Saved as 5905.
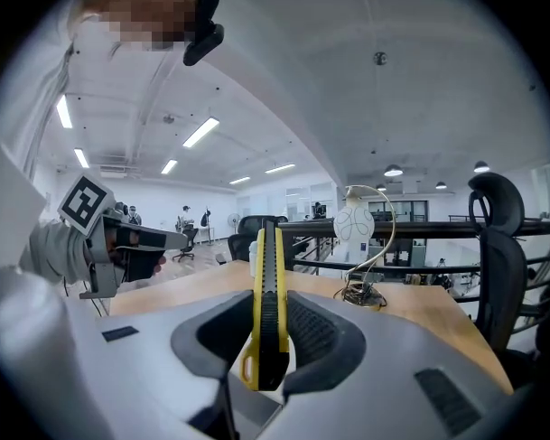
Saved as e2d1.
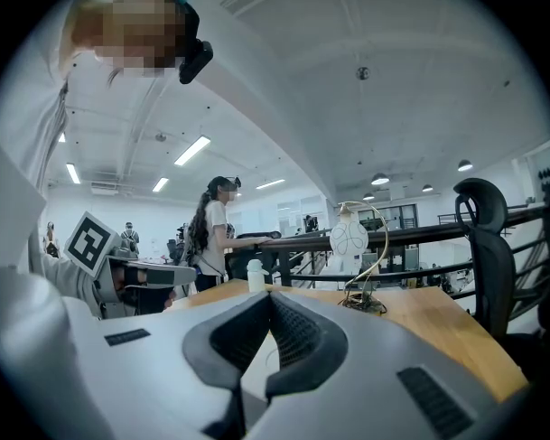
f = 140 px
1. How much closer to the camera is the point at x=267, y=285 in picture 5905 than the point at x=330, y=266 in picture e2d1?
2.686 m
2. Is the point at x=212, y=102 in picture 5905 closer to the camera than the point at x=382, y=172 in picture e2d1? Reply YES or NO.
YES
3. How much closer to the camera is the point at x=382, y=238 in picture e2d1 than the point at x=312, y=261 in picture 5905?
0.228 m
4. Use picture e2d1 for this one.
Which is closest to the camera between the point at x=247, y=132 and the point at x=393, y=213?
The point at x=247, y=132
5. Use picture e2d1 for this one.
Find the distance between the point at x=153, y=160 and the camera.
3.045 m
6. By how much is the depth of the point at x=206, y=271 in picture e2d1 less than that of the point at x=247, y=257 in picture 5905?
0.168 m
